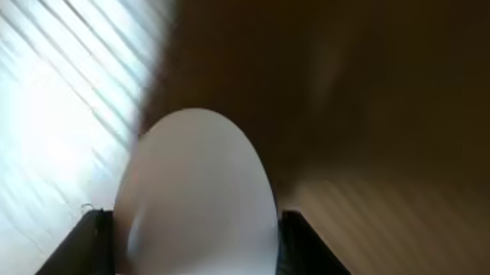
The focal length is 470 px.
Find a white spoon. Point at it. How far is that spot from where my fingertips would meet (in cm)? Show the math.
Where the fingertips would meet: pixel (183, 238), depth ≈ 9.5 cm
White spoon: pixel (195, 216), depth ≈ 8.4 cm
Ahead = object depth − fingertip depth = 8.4 − 9.5 = -1.1 cm
Right of the fingertips ≈ 0.2 cm
Down from the fingertips ≈ -0.8 cm
Straight-line distance = √(ahead² + right² + down²) = √((-1.1)² + 0.2² + (-0.8)²) = 1.4 cm
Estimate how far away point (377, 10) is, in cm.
9.0
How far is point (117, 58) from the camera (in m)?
0.10
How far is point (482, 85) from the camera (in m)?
0.10
